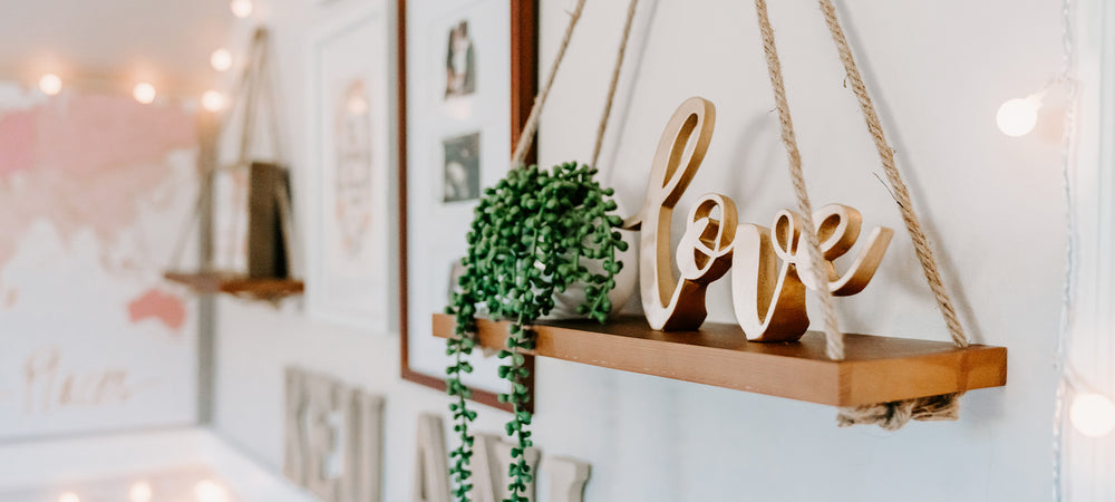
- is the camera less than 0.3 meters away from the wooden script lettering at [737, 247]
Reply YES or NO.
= NO
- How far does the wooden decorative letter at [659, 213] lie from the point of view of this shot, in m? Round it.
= 0.80
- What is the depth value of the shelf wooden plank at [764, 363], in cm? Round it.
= 62
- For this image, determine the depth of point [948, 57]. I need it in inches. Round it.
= 27
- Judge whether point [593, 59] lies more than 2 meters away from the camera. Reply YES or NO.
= NO
